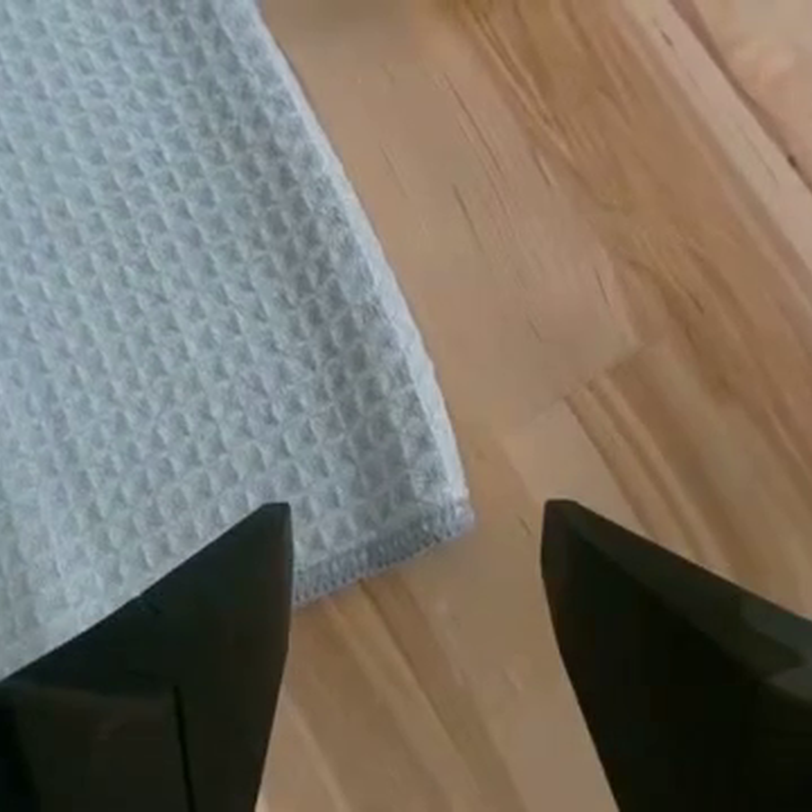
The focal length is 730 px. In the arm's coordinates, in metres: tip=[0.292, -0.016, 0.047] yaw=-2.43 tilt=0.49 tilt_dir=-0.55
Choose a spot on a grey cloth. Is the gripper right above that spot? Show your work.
Grey cloth: pixel (19, 334)
Going straight down, the gripper lands at: (441, 518)
Gap right in the picture ≈ -0.102 m
Gap up in the picture ≈ 0.043 m
Picture right, in the arm's axes = (cos(yaw), sin(yaw)) = (cos(-2.43), sin(-2.43)) = (-0.757, -0.653)
Picture up, in the arm's axes = (-sin(yaw), cos(yaw)) = (0.653, -0.757)
Move = gap right × picture right + gap up × picture up = -0.102 × (-0.757, -0.653) + 0.043 × (0.653, -0.757) = (0.105, 0.034) m
Goal = tip + move = (0.292, -0.016) + (0.105, 0.034) = (0.397, 0.018) m
Distance to move = √(0.105² + 0.034²) = 0.110 m
Lined up (within 0.02 m)? 0.110 ≥ 0.02, so no
